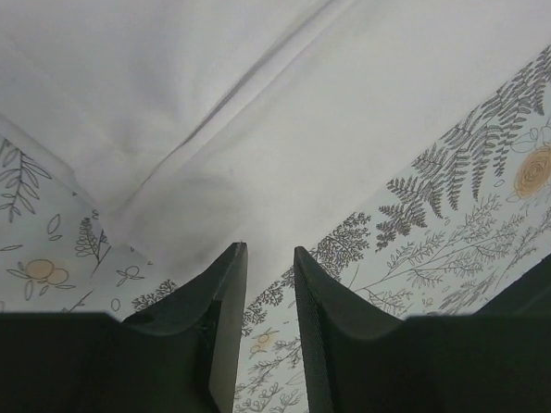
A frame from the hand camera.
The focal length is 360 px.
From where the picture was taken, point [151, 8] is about 123 mm away.
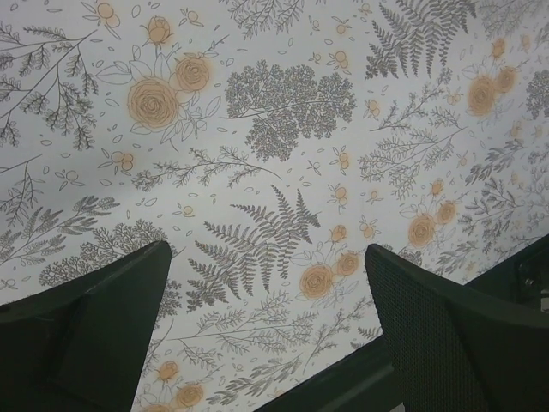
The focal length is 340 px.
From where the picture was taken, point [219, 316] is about 332 mm away.
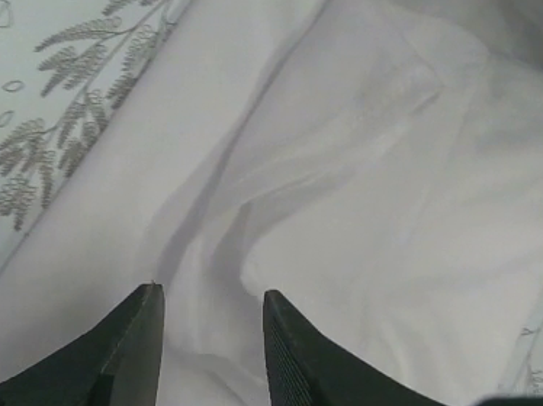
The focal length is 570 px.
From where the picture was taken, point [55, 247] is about 174 mm away.
